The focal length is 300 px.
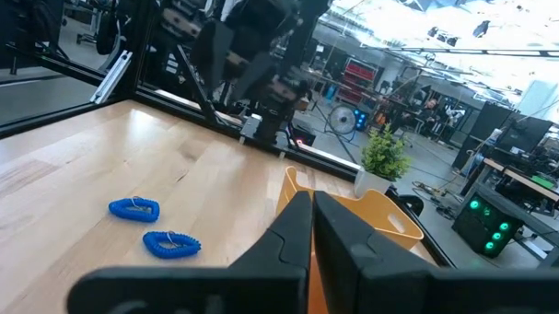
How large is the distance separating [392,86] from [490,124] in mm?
1426

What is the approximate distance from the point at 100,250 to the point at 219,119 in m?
0.549

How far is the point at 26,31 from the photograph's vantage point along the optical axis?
74.2 centimetres

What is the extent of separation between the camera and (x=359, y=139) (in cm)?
417.5

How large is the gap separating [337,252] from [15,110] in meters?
0.632

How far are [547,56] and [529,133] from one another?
1.603 meters

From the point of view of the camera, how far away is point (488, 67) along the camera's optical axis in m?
4.347

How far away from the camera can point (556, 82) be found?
4.025 metres

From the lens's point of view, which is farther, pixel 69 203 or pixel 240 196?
pixel 240 196

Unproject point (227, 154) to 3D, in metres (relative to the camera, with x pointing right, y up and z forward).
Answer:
(-0.118, 0.006, 0.670)

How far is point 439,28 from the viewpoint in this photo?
14.373 ft

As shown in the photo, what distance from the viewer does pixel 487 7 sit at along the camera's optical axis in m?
4.163

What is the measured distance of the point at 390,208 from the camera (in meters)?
0.516

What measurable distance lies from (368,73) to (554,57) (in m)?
2.371

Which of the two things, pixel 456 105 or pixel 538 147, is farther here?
pixel 456 105

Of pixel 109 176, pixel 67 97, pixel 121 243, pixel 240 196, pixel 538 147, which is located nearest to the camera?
pixel 121 243

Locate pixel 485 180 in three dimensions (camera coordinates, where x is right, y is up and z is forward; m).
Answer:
(2.271, -0.254, 3.277)

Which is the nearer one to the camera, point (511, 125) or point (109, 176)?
point (109, 176)

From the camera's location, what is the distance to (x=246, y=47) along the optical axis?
0.343 meters

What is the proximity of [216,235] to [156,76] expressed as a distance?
1.966ft

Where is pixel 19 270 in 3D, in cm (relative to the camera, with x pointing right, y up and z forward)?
(-22.1, -9.7, 25.1)

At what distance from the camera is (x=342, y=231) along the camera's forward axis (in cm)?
7.4

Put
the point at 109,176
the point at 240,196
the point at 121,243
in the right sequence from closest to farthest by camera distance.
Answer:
the point at 121,243 → the point at 109,176 → the point at 240,196
